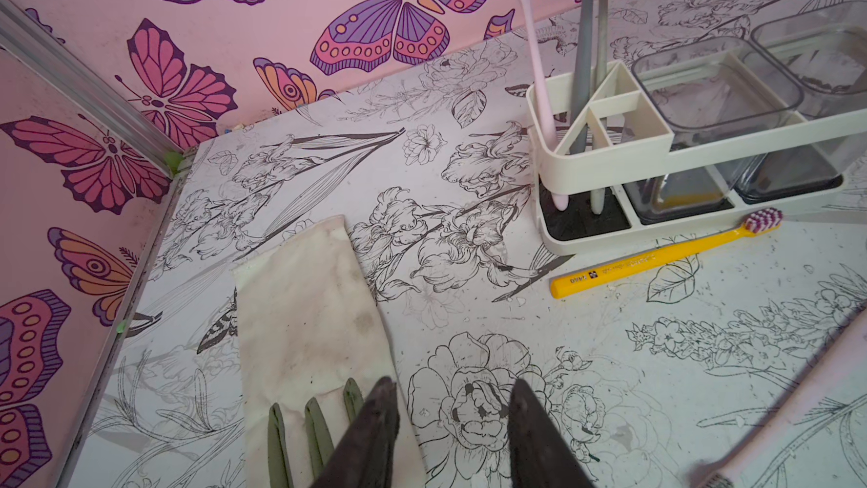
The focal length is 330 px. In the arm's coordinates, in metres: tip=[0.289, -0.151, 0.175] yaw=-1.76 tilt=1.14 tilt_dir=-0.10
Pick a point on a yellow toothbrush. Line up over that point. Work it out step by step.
Yellow toothbrush: pixel (660, 257)
Going straight down, the gripper lands at: (504, 446)
Gap right in the image ≈ 0.136 m
Gap up in the image ≈ 0.112 m
Image right, in the arm's axes = (cos(yaw), sin(yaw)) = (cos(-1.76), sin(-1.76)) = (-0.188, -0.982)
Image up, in the arm's axes = (-sin(yaw), cos(yaw)) = (0.982, -0.188)
Move = gap right · image right + gap up · image up = 0.136 · (-0.188, -0.982) + 0.112 · (0.982, -0.188) = (0.084, -0.155) m
Target = tip + move = (0.289, -0.151) + (0.084, -0.155) = (0.373, -0.306) m
Distance to move = √(0.084² + (-0.155)²) = 0.176 m
Lined up before the move (within 0.02 m)? 0.176 ≥ 0.02, so no
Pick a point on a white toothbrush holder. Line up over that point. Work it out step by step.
White toothbrush holder: pixel (709, 137)
Going straight down, the gripper lands at: (504, 446)
Gap right in the image ≈ 0.150 m
Gap up in the image ≈ 0.137 m
Image right, in the arm's axes = (cos(yaw), sin(yaw)) = (cos(-1.76), sin(-1.76)) = (-0.188, -0.982)
Image up, in the arm's axes = (-sin(yaw), cos(yaw)) = (0.982, -0.188)
Move = gap right · image right + gap up · image up = 0.150 · (-0.188, -0.982) + 0.137 · (0.982, -0.188) = (0.106, -0.173) m
Target = tip + move = (0.289, -0.151) + (0.106, -0.173) = (0.395, -0.324) m
Distance to move = √(0.106² + (-0.173)²) = 0.203 m
Lined up before the move (within 0.02 m)? 0.203 ≥ 0.02, so no
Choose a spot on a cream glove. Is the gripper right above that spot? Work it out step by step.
Cream glove: pixel (304, 319)
Going straight down, the gripper lands at: (504, 446)
Gap right in the image ≈ -0.167 m
Gap up in the image ≈ 0.091 m
Image right, in the arm's axes = (cos(yaw), sin(yaw)) = (cos(-1.76), sin(-1.76)) = (-0.188, -0.982)
Image up, in the arm's axes = (-sin(yaw), cos(yaw)) = (0.982, -0.188)
Move = gap right · image right + gap up · image up = -0.167 · (-0.188, -0.982) + 0.091 · (0.982, -0.188) = (0.121, 0.147) m
Target = tip + move = (0.289, -0.151) + (0.121, 0.147) = (0.410, -0.004) m
Distance to move = √(0.121² + 0.147²) = 0.190 m
Lined up (within 0.02 m)? 0.190 ≥ 0.02, so no
